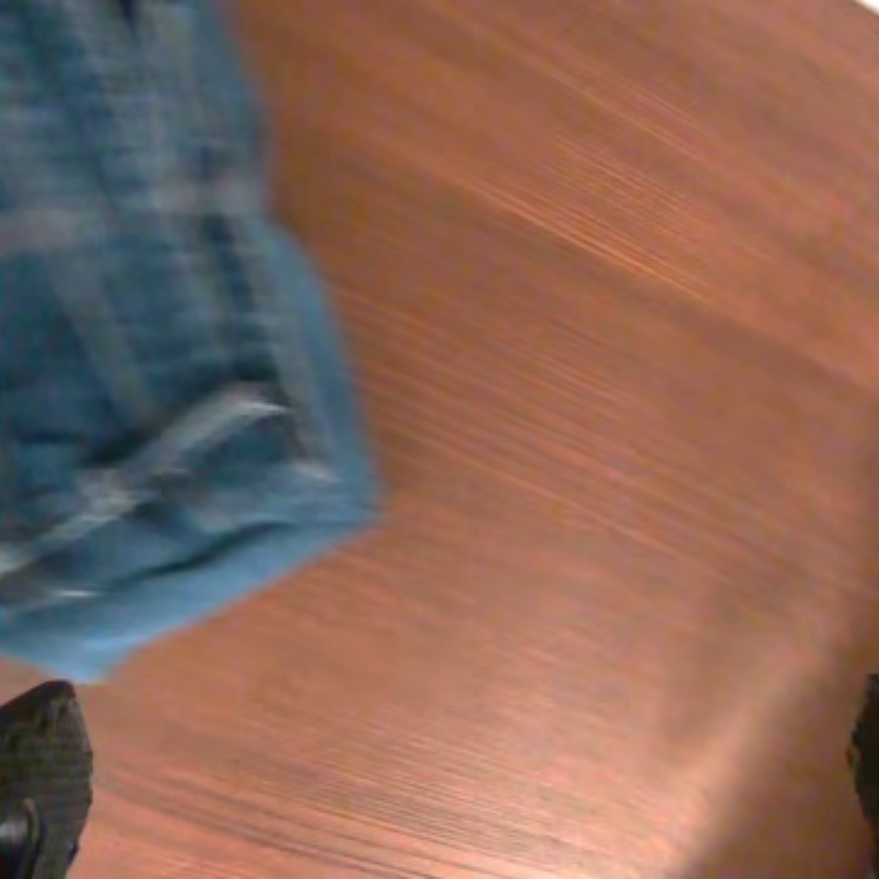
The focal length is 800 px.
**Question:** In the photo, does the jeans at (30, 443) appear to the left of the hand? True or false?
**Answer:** true

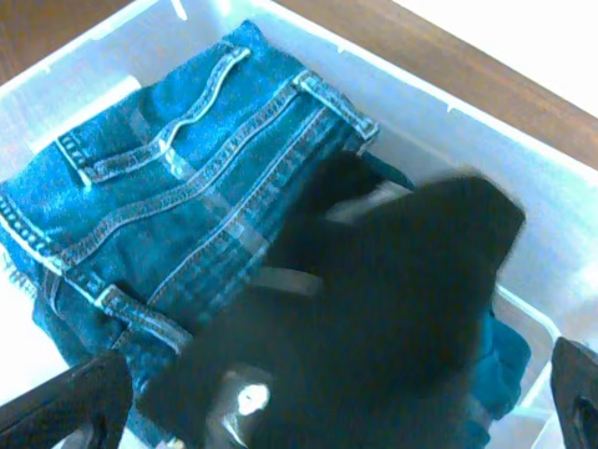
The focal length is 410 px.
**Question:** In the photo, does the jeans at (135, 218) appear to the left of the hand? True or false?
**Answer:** true

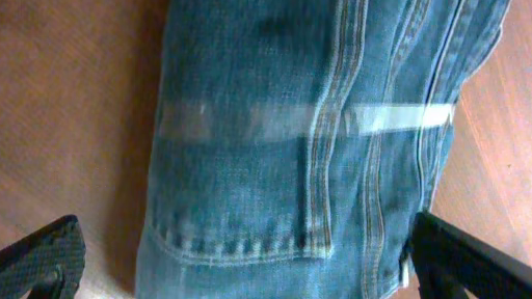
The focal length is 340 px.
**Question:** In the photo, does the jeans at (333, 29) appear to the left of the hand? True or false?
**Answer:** false

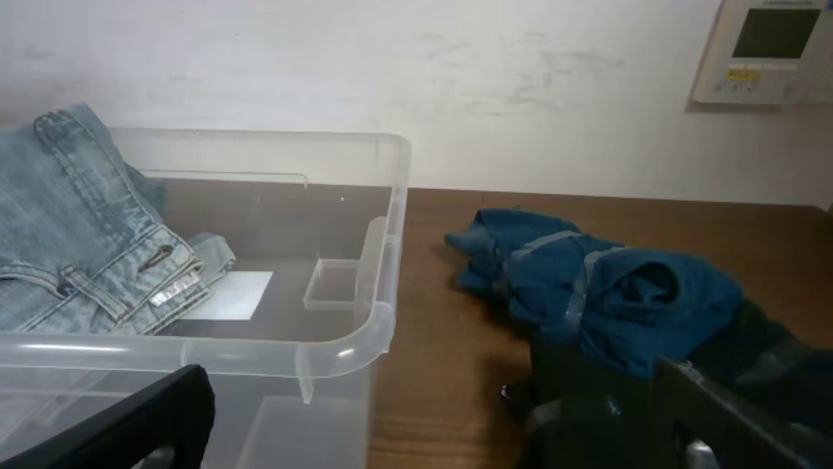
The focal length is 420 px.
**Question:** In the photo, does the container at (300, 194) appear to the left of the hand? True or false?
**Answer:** true

